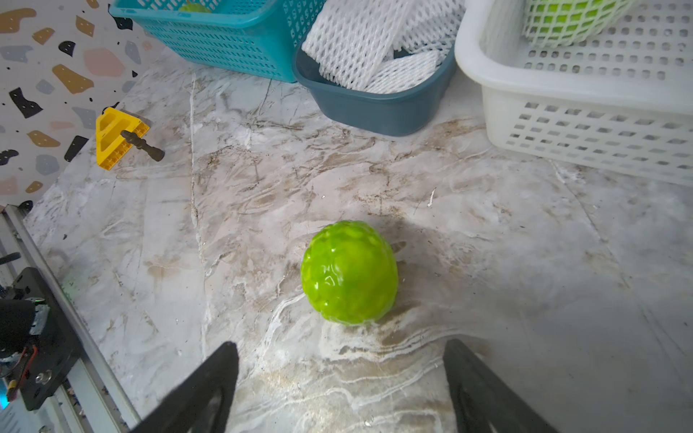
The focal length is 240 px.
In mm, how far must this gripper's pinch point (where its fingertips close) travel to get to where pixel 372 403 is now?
124

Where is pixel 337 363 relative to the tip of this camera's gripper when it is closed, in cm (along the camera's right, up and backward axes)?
(-0.4, -6.4, -10.6)

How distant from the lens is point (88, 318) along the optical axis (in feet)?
0.990

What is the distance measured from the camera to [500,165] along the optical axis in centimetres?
22.0

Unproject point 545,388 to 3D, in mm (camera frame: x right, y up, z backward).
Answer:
(135, -107, -160)

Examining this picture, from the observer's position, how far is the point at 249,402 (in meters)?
0.211

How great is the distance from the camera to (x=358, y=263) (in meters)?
0.160

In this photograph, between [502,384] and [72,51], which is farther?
[72,51]

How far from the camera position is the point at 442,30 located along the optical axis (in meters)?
0.259

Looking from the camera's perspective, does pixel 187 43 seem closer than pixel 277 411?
No

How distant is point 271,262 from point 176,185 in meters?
0.201

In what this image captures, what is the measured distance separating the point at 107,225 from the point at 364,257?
41.0 centimetres

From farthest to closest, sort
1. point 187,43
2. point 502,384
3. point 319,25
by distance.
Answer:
point 187,43
point 319,25
point 502,384

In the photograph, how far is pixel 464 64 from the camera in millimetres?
144

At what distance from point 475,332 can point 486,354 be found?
14 millimetres

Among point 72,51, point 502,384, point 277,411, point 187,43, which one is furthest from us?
point 72,51

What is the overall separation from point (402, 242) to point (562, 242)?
11.9 centimetres

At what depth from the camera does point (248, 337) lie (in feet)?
0.763

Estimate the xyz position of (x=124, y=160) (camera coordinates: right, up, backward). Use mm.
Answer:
(-361, 84, -404)

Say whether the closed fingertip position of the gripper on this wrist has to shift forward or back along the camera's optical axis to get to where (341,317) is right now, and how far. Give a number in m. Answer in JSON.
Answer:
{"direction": "forward", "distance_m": 0.070}

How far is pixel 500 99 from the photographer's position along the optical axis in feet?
0.537

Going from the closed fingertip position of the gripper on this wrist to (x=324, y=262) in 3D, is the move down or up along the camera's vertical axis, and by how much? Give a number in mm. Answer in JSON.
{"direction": "up", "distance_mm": 21}

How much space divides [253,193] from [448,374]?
0.858ft

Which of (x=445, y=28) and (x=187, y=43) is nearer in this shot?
(x=445, y=28)

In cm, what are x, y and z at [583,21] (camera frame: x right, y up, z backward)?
(20.1, 14.9, -20.0)

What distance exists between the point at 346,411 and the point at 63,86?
0.720 m

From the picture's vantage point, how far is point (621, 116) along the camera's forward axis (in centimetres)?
13.2
